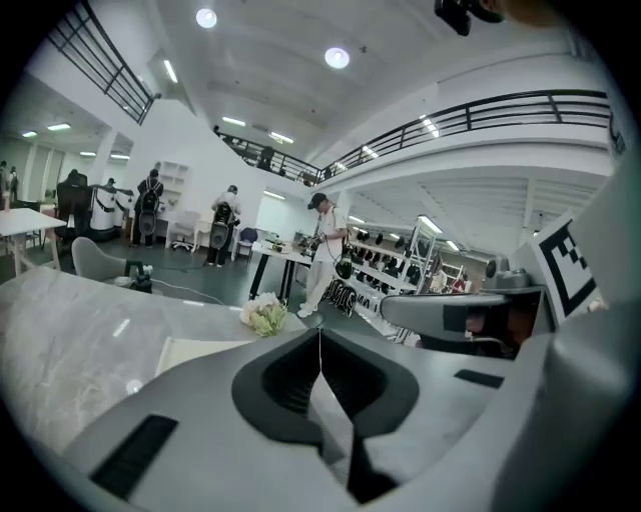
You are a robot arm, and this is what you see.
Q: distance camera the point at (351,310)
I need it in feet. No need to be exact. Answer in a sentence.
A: The depth is 8 feet.
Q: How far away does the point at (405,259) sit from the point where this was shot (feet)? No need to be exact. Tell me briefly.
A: Somewhere near 6 feet.
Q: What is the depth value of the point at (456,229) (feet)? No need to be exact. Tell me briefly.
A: 11 feet from the camera.
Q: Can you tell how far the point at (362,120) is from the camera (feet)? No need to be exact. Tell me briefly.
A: Somewhere near 12 feet.
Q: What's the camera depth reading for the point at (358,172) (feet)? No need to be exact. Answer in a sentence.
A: The camera is 10 feet from the point at (358,172).
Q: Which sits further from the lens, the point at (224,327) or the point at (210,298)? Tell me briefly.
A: Farther: the point at (210,298)
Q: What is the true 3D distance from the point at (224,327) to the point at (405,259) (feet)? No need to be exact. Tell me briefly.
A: Roughly 7 feet.
